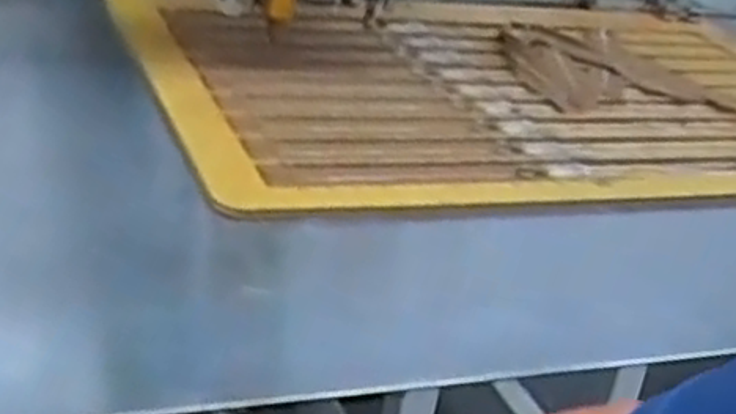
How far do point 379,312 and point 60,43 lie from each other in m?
0.458

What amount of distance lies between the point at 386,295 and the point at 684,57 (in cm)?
58.6

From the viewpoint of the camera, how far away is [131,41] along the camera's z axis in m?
0.953

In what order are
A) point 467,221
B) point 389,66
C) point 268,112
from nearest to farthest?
1. point 467,221
2. point 268,112
3. point 389,66

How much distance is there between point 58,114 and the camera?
807 millimetres

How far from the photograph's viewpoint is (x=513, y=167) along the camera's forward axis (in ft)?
2.686

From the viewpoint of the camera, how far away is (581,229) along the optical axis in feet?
2.533

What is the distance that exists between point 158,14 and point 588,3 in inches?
19.69

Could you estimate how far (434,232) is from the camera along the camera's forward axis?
0.732 metres

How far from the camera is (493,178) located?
2.586 feet

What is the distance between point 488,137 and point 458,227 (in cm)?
14.4

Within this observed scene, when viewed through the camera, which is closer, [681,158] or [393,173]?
[393,173]

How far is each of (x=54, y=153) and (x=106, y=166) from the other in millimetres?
35

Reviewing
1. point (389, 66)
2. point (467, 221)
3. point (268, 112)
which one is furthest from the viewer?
point (389, 66)

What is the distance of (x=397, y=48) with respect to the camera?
1.021 metres

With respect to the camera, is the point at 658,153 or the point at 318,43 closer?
the point at 658,153

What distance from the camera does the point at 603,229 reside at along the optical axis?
0.779 meters

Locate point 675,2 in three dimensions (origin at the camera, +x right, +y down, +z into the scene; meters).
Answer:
(0.350, -0.233, 1.236)

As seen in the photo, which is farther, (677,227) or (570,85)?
(570,85)

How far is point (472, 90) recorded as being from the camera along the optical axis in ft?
3.115

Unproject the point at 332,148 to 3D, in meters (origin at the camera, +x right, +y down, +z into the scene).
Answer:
(-0.025, -0.042, 0.802)

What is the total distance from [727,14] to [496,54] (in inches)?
16.51

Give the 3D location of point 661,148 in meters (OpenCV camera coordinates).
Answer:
(0.240, -0.048, 0.885)
